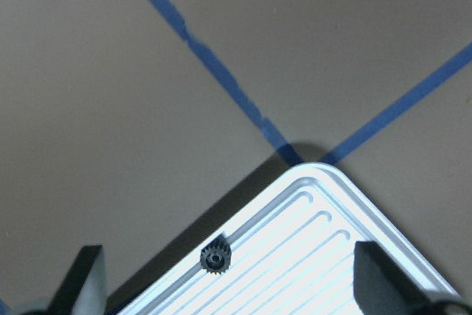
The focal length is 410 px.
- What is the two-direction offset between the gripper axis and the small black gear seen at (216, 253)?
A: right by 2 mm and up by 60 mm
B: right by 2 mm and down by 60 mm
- B
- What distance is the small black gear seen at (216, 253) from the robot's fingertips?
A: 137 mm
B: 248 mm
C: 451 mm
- A
